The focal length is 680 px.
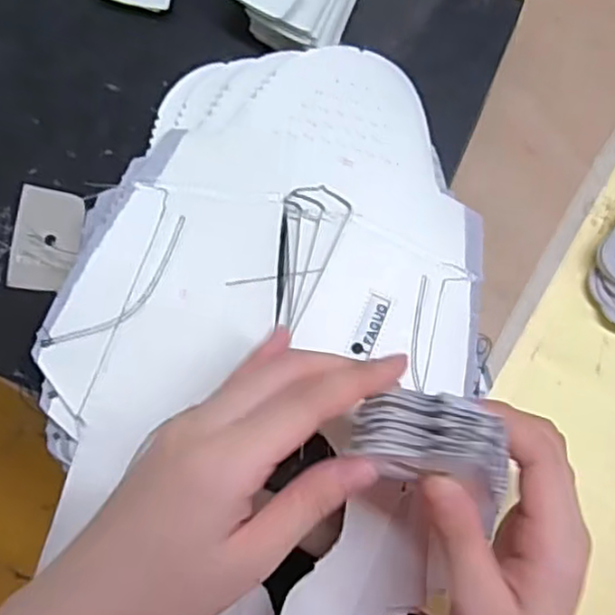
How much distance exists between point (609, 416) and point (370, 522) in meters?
0.158

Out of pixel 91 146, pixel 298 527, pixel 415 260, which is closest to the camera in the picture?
pixel 298 527

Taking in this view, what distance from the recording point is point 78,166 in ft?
1.235

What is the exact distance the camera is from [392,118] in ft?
1.126

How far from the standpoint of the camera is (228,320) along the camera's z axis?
0.337m

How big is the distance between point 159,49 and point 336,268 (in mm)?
155

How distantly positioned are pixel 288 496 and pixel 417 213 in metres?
0.162

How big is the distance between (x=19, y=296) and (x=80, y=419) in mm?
82

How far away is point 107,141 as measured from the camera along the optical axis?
380mm

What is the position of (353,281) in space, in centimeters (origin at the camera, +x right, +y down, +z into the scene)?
(2.4, -1.1, 33.8)

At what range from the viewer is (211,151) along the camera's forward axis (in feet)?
1.156

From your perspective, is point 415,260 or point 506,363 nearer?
point 415,260

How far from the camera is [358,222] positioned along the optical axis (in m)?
0.341

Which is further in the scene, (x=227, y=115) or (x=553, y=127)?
(x=553, y=127)

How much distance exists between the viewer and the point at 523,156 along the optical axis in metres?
0.401

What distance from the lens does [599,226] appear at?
39.2 centimetres

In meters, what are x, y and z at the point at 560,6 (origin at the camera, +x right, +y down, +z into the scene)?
(0.154, -0.179, 0.413)

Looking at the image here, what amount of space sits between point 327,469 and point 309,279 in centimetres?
11.3

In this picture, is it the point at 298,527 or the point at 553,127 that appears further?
the point at 553,127

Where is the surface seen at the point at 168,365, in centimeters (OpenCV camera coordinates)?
(-6.4, 2.9, 33.2)

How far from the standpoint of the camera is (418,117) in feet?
1.120

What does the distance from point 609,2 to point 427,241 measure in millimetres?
205

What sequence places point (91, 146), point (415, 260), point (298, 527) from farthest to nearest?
point (91, 146), point (415, 260), point (298, 527)
